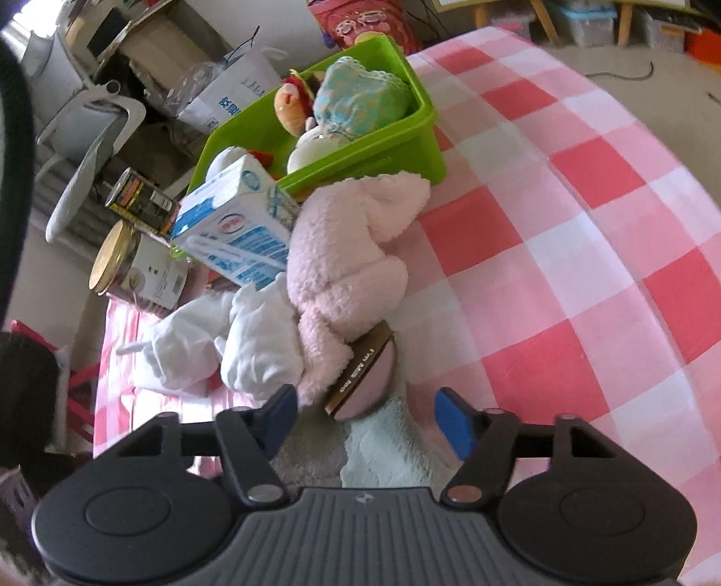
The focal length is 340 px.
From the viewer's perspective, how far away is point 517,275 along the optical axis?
0.608ft

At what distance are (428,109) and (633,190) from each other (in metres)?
0.148

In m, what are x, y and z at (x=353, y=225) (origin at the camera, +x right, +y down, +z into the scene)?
(-0.004, -0.037, 0.185)

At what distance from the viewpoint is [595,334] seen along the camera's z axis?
0.487 ft

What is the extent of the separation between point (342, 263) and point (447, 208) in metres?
0.099

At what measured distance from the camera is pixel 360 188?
20.1 cm

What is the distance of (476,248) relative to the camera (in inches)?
8.12

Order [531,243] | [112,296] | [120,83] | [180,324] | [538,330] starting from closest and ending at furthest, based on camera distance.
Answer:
[538,330], [531,243], [180,324], [112,296], [120,83]

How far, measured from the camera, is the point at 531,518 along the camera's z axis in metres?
0.042

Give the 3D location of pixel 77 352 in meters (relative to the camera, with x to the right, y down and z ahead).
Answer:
(-1.426, 0.266, 1.251)

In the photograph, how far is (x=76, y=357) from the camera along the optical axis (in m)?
1.237

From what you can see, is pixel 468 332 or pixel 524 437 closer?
pixel 524 437

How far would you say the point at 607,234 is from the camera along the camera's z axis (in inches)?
6.49

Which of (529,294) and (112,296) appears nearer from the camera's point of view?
(529,294)

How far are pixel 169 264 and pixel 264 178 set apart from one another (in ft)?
0.658

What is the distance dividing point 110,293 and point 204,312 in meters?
0.154

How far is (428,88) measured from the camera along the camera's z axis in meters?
0.306
